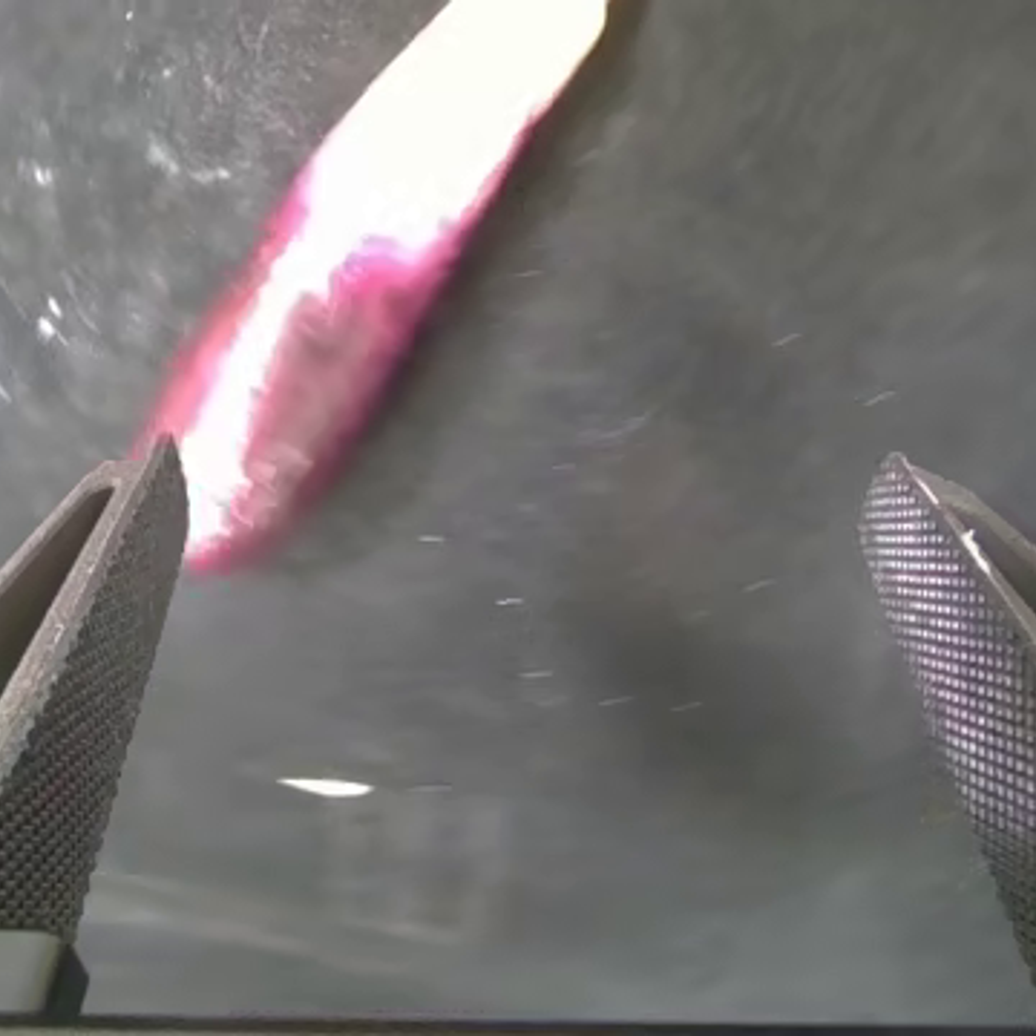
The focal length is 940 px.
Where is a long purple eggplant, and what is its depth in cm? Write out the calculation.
Pixel: (277, 375)
Endpoints: (279, 209), (427, 304)
Size in pixels = √((427 - 279)² + (304 - 209)²) = 176 px
Real size ≈ 3.6 cm
Distance from the camera = focal length · real size / size in pixels = 940 · 3.6 / 176 = 19.2 cm
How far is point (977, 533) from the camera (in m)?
0.108
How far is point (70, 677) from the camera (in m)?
0.092
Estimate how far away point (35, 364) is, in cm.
24.6
